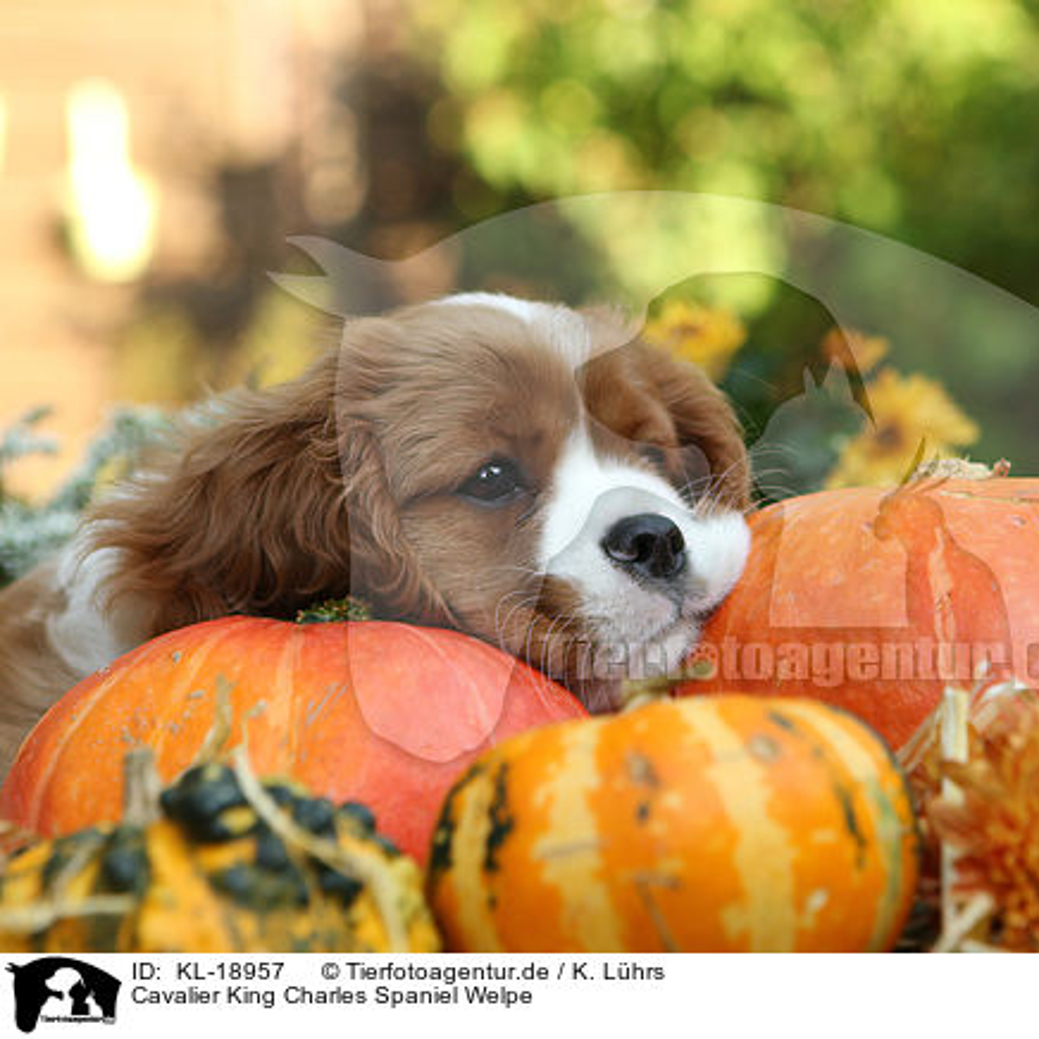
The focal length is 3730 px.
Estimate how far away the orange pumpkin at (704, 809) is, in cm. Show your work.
Edge pixels: (434, 828), (916, 828)
Actual size: about 11.9 cm
Size in pixels = 916 - 434 = 482 px
Distance from the camera = focal length * actual size / size in pixels = 3730 * 11.9 / 482 = 92.1 cm
